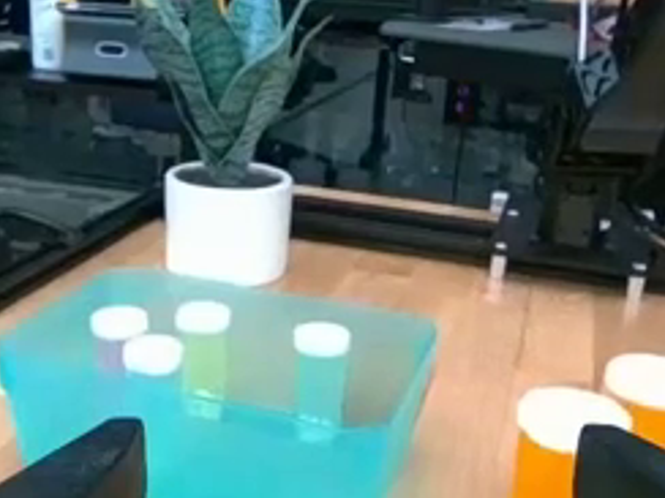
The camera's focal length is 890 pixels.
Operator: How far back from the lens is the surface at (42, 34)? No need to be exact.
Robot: I'd say 200 cm.
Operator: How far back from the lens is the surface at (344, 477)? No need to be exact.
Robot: I'd say 35 cm.
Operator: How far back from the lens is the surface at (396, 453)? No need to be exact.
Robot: I'd say 37 cm.
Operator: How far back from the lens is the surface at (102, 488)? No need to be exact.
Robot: I'd say 9 cm.
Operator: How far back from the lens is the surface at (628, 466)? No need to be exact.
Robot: I'd say 9 cm.
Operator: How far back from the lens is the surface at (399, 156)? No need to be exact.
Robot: I'd say 311 cm.
